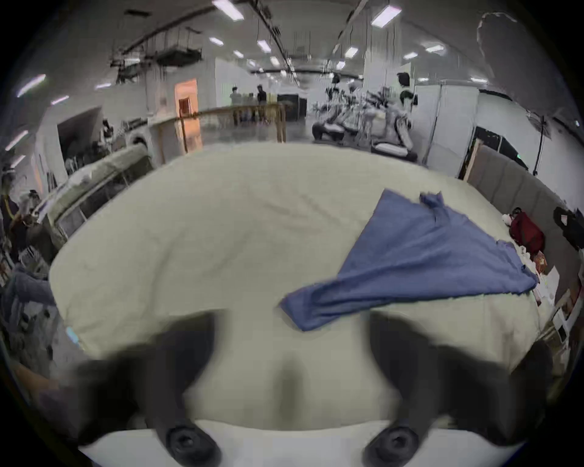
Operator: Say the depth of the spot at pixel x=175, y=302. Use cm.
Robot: 18.5
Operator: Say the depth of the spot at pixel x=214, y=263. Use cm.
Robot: 24.2
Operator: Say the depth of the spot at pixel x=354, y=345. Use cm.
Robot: 15.7
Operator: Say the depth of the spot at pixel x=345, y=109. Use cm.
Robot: 378.0
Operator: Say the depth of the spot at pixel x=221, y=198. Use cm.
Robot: 39.6
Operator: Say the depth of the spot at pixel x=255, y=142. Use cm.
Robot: 96.0
